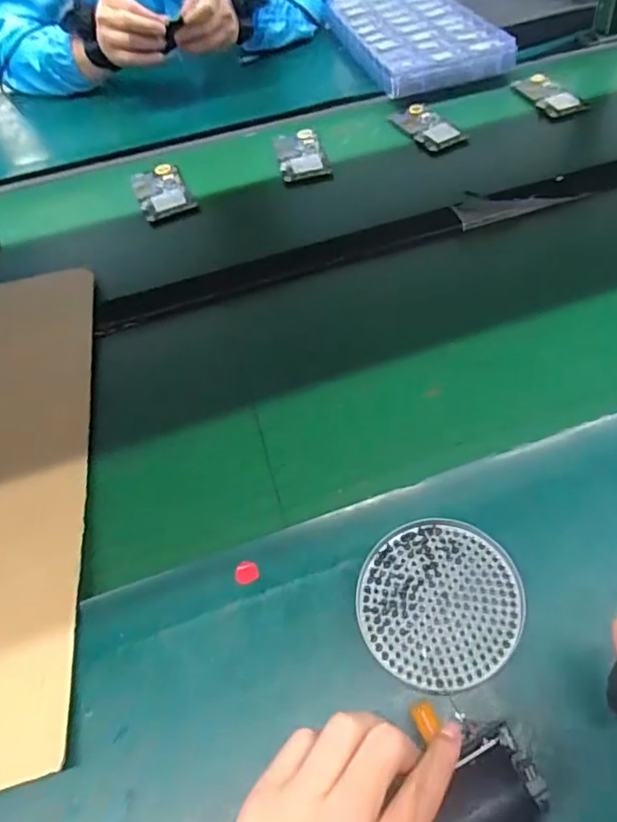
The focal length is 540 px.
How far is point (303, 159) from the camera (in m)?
0.750
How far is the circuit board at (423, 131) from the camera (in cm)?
77.5
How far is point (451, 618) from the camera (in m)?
0.382
